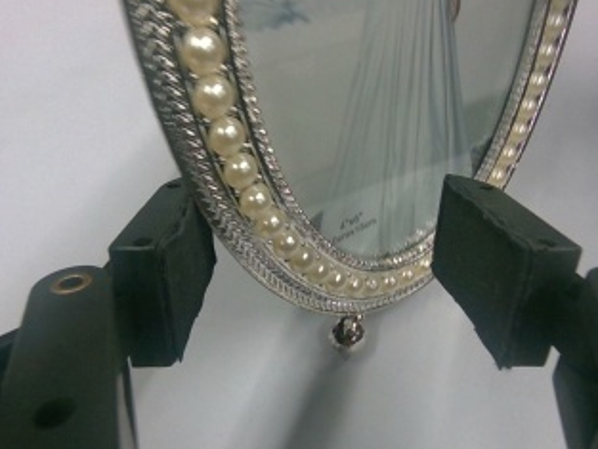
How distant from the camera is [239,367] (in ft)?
0.441

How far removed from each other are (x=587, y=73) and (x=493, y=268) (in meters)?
0.230

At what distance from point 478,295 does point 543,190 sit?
0.428ft

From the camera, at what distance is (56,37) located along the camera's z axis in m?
0.236

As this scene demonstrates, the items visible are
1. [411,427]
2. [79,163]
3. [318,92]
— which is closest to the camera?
[318,92]

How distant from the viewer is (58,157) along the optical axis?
18.3 cm

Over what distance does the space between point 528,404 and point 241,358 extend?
9.3 cm

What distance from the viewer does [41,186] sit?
174 mm

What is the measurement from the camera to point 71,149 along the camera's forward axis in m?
0.186

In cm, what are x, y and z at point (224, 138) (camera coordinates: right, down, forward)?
(-1.3, -1.5, 7.1)

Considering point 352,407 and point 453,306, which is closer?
point 352,407

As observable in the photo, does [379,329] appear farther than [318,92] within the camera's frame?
Yes

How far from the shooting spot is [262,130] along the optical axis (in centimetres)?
7.5

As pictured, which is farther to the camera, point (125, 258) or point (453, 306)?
point (453, 306)

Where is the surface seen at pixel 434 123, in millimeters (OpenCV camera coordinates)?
(39, -29, 118)

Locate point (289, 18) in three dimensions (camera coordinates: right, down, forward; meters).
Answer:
(-0.002, -0.041, 0.083)

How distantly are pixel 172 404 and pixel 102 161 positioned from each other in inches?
4.38

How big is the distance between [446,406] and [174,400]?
0.278 feet

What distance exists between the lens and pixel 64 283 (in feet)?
0.220

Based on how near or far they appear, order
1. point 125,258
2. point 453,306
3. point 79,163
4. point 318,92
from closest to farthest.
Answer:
point 125,258, point 318,92, point 453,306, point 79,163

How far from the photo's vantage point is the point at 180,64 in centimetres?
6.4

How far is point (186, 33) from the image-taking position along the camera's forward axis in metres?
0.063
